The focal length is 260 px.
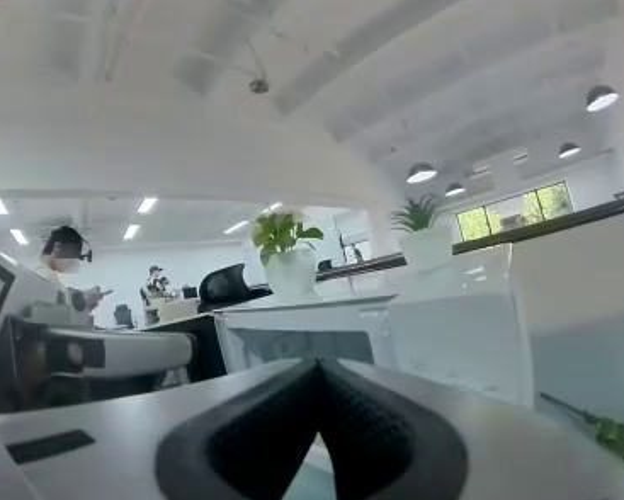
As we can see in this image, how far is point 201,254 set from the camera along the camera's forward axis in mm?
5434

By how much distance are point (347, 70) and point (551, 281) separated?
358.9 centimetres

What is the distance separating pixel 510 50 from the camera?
2436 mm

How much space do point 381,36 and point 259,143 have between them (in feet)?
7.381

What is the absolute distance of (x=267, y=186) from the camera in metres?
3.704

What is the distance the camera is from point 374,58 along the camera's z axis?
9.513 feet

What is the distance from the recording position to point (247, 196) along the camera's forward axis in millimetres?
3512

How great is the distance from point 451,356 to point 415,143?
533.7 centimetres

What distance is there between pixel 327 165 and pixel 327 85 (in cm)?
157.0

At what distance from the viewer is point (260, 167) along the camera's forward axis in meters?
3.630

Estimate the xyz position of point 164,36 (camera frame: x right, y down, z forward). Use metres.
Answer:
(-1.502, -2.090, 1.877)

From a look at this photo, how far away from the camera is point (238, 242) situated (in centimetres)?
554.4

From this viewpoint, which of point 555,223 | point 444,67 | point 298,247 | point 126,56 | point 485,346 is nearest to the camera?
point 485,346

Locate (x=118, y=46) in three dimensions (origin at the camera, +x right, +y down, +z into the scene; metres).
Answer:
(-1.904, -1.920, 1.713)

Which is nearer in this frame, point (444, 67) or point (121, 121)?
point (121, 121)

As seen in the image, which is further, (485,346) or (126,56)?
(126,56)

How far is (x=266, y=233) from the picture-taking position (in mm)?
390

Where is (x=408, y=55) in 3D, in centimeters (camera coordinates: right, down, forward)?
(132.0, -268.3, 284.1)

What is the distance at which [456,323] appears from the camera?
145 millimetres

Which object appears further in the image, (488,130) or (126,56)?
(488,130)

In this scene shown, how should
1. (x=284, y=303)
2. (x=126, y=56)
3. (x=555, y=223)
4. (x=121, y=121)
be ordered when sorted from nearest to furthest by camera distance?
(x=284, y=303)
(x=555, y=223)
(x=126, y=56)
(x=121, y=121)

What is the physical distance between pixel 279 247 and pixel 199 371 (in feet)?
0.805

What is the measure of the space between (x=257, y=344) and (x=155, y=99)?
3.326 metres
